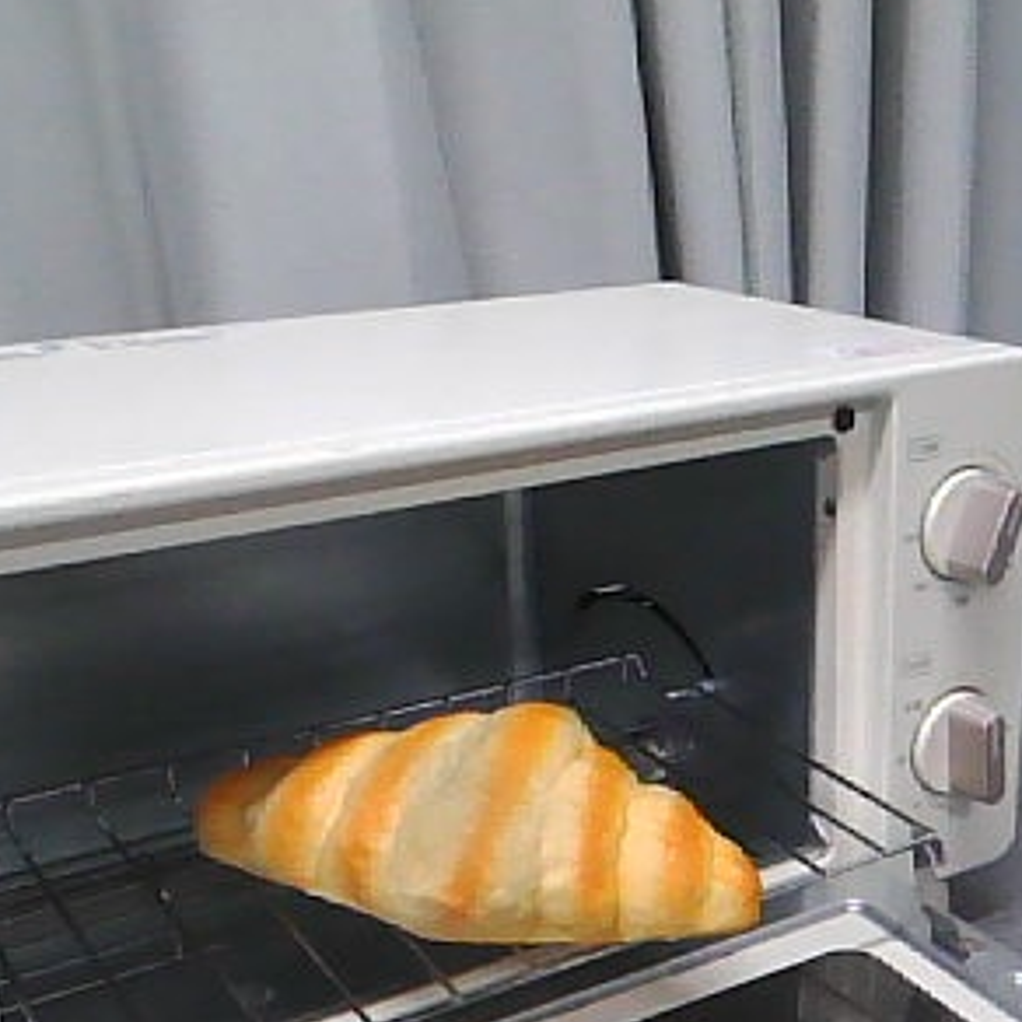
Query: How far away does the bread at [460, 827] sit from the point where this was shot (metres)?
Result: 0.437 metres.
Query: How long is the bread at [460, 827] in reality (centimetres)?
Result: 14.1 centimetres.
